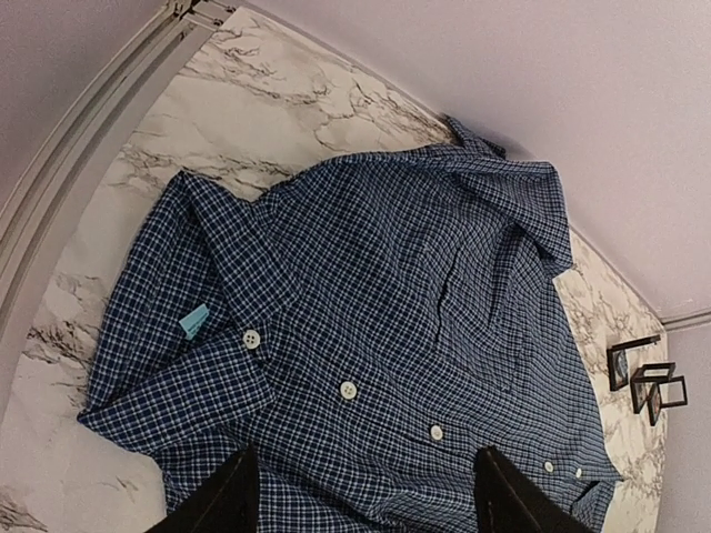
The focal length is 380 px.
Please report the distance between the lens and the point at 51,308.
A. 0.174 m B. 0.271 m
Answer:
A.
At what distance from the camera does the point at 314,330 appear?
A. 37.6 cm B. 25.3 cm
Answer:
B.
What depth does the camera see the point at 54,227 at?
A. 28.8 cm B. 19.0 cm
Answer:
B.
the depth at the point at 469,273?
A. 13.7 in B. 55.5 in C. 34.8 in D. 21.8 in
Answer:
A.
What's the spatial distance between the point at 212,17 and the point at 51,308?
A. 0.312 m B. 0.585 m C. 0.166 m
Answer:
A.
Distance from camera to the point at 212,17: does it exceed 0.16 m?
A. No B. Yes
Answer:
B.
